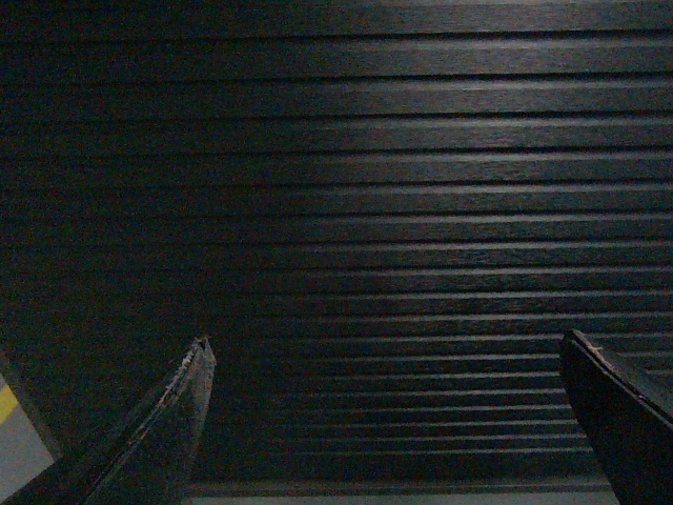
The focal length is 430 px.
What's the as-the-crow-flies distance from the spot at (359, 45) to the spot at (23, 76) (cm)? About 20.5 cm
How far back from the lens is the spot at (23, 76) (cm)? About 25.9 cm
Please compute the straight-line distance between the spot at (613, 441) and the spot at (558, 148). In cm, please. About 24.5 cm
